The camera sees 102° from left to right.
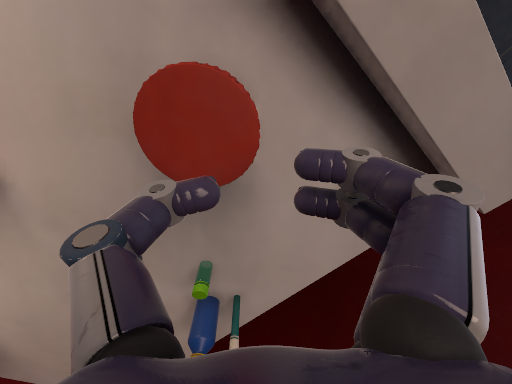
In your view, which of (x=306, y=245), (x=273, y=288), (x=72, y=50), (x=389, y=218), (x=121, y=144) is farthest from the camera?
(x=273, y=288)

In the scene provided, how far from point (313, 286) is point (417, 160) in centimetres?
176.7

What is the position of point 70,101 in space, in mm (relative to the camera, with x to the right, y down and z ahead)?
(-230, -112, 258)

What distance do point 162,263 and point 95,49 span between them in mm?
360

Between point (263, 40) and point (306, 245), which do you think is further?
point (306, 245)

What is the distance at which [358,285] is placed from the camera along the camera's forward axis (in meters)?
1.526

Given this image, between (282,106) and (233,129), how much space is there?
9.9cm

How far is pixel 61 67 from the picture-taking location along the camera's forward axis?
0.238 m

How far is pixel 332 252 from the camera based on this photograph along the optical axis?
416 mm

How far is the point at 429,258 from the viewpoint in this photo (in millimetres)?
45

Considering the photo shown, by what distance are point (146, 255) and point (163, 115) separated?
1.054 feet

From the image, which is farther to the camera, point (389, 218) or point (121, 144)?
point (121, 144)

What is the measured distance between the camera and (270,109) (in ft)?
0.877

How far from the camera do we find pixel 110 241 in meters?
0.074

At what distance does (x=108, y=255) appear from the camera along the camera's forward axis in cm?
6.8

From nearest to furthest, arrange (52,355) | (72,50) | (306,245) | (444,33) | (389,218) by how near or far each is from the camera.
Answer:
1. (389,218)
2. (444,33)
3. (72,50)
4. (306,245)
5. (52,355)

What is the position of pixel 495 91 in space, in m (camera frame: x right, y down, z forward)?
(0.247, -0.104, 0.215)

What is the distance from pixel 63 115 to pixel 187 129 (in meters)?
0.197

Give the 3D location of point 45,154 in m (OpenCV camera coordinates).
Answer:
(-0.298, -0.053, 0.294)

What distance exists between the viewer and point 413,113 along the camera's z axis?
226 millimetres

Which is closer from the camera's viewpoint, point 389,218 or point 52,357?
point 389,218

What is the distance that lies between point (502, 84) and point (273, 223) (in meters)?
0.318

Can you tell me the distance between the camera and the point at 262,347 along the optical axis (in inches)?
1.51
